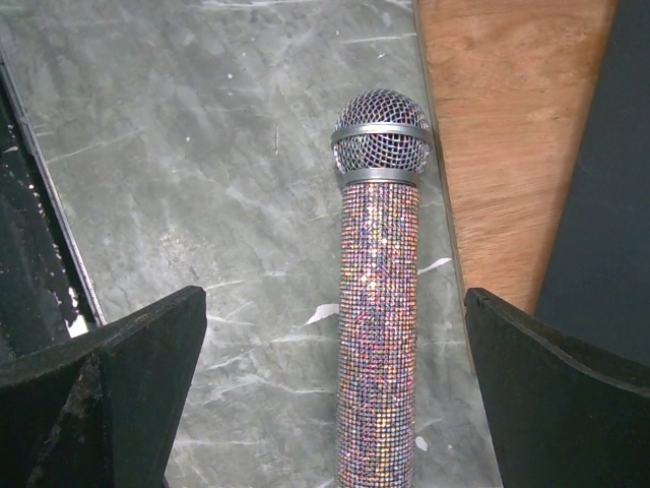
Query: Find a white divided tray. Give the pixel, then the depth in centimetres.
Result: I don't see any white divided tray in this image.
Query: For this image, is the glittery microphone located at (x=379, y=305) less than 50 cm away from the camera?
Result: yes
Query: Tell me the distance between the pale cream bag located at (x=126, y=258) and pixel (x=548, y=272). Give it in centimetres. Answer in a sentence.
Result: This image doesn't seem to have a pale cream bag in it.
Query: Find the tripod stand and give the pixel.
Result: I'd need a view that shows the tripod stand, and this one doesn't.
